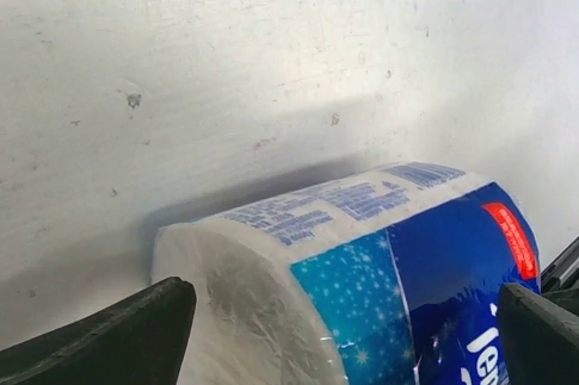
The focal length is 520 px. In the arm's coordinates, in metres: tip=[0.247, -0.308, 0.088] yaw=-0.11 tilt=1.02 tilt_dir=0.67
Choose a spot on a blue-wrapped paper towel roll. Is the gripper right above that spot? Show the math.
Blue-wrapped paper towel roll: pixel (343, 372)
Where the gripper would land: (342, 291)
Error right in the image ~ -0.020 m
Error up in the image ~ -0.011 m
Image right, in the arm's axes = (cos(yaw), sin(yaw)) = (cos(-0.11), sin(-0.11)) = (0.994, -0.110)
Image up, in the arm's axes = (-sin(yaw), cos(yaw)) = (0.110, 0.994)
Move = error right * image right + error up * image up = -0.020 * (0.994, -0.110) + (-0.011) * (0.110, 0.994) = (-0.021, -0.009) m
Goal = tip + move = (0.247, -0.308) + (-0.021, -0.009) = (0.226, -0.317) m
Distance to move = sqrt((-0.021)**2 + (-0.009)**2) = 0.023 m
Lined up (within 0.02 m)? 0.023 >= 0.02, so no
